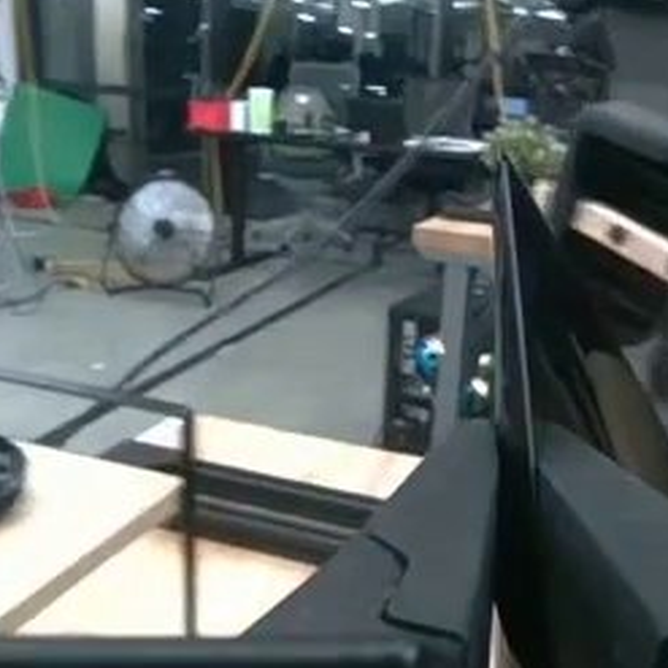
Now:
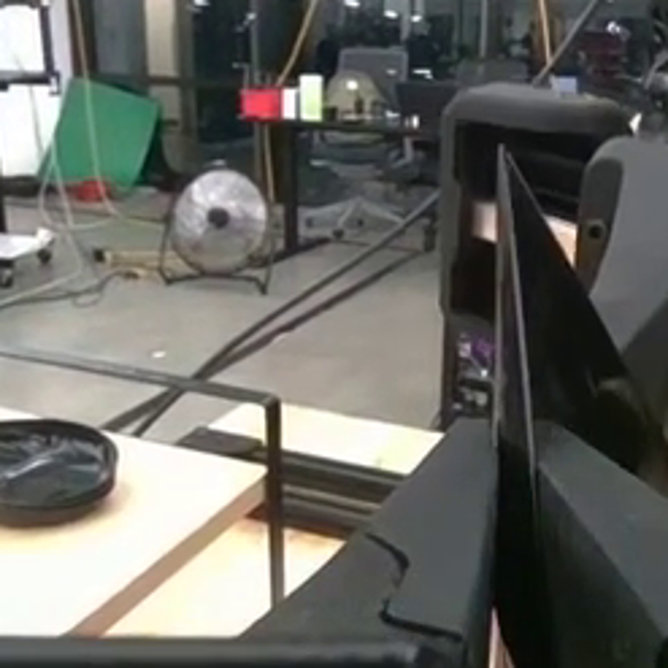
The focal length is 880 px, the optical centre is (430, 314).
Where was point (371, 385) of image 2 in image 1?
[310, 401]
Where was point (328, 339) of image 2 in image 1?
[272, 353]
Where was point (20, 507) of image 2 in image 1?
out of view
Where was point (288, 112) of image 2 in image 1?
[236, 124]
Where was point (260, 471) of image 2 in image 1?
[176, 482]
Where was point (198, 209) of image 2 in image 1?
[143, 219]
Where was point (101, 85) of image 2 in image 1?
[46, 91]
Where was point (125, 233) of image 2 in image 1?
[68, 242]
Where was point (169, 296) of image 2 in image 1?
[110, 306]
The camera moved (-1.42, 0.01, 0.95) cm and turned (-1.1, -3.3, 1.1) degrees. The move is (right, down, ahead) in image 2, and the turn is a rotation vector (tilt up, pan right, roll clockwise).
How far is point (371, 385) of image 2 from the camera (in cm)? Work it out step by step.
In image 1: (310, 401)
Lens distortion: small
With the camera's turn undone = (310, 401) rotated by (1.1, 3.3, -1.1) degrees = (363, 385)
Disparity in x = 363 - 371 = -8 px, too small to triangulate
Depth: about 305.1 cm
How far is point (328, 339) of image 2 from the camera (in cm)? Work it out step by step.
In image 1: (272, 353)
Lens distortion: small
With the camera's turn undone = (272, 353) rotated by (1.1, 3.3, -1.1) degrees = (325, 338)
Disparity in x = 325 - 328 = -3 px, too small to triangulate
Depth: about 345.4 cm
